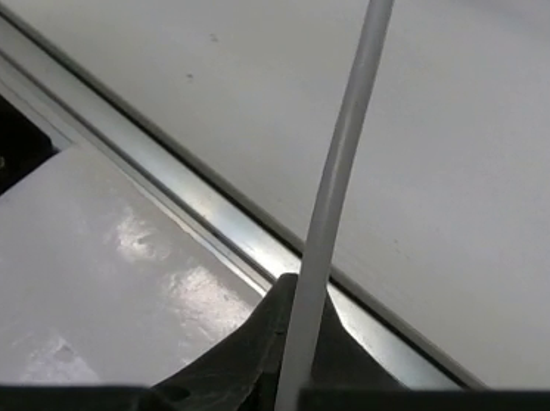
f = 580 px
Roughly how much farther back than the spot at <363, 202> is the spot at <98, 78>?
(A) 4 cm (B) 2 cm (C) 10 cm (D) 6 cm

(D)

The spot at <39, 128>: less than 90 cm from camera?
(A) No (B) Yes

(B)

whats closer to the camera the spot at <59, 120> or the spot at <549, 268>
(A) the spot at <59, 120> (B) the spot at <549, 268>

(B)

